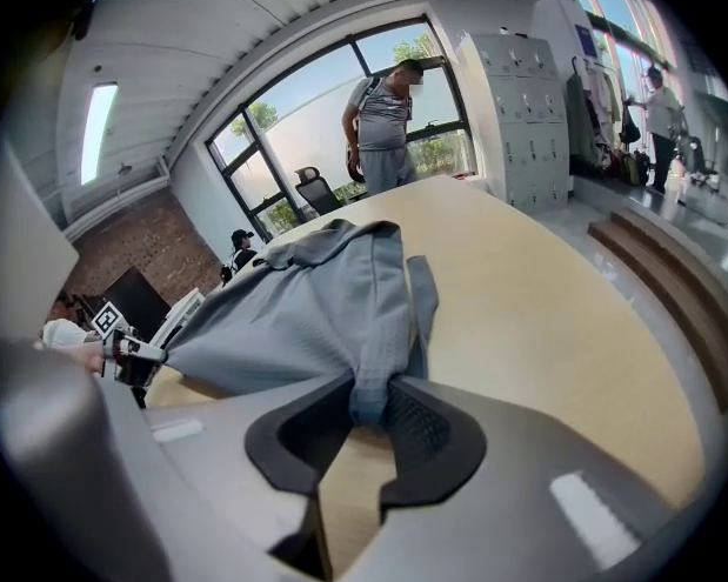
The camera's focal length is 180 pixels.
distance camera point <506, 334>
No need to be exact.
123 mm
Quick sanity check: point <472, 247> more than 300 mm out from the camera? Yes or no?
No
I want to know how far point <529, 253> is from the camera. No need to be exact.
165 mm
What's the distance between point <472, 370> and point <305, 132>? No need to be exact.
2830 mm
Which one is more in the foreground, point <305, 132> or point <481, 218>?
Point <481, 218>
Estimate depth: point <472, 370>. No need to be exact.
118 mm
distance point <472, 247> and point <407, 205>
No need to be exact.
305 mm
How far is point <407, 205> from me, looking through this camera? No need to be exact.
465 mm
